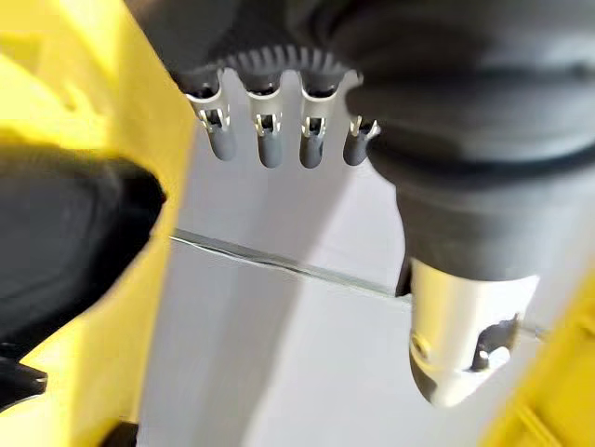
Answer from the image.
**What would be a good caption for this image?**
A robot hand's fingers hang over a pale surface between yellow sides.

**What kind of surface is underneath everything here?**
It is a smooth, pale grey surface with a thin seam running across it.

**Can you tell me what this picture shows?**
It is a close view of a robotic hand with dark, jointed fingers and a thumb with a pale metallic section, pointing down toward a pale grey surface with yellow objects at the sides.

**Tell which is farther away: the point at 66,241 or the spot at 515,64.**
The point at 66,241 is further away.

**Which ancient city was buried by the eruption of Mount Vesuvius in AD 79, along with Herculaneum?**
Pompeii

